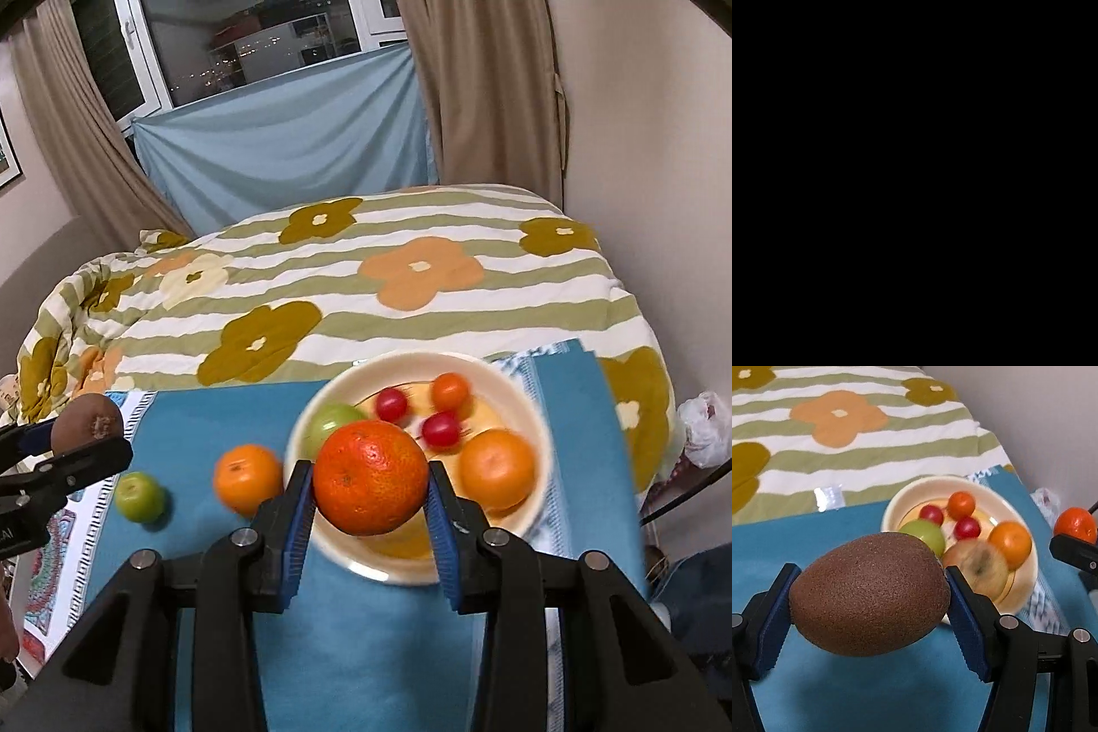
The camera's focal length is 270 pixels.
- Distance of the blue cloth at [736, 556] from the lens? Round it.
- 0.25 metres.
- Calculate the distance from point [1048, 623] to the blue cloth at [736, 556]. Round it.
- Somewhere around 0.39 metres.
- In terms of distance to the camera, which is greater: the bowl at [1025, 577] or point [933, 579]?
- The bowl at [1025, 577], I'd say.
- Estimate depth: the kiwi at [869, 594]. Round it.
- Roughly 0.09 metres from the viewpoint.
- Estimate how far from the lens point [1048, 623] is. Round it.
- It's about 0.31 metres away.
- Relative to the camera, is point [939, 536] farther off than point [1067, 544]? (yes/no)
- Yes.
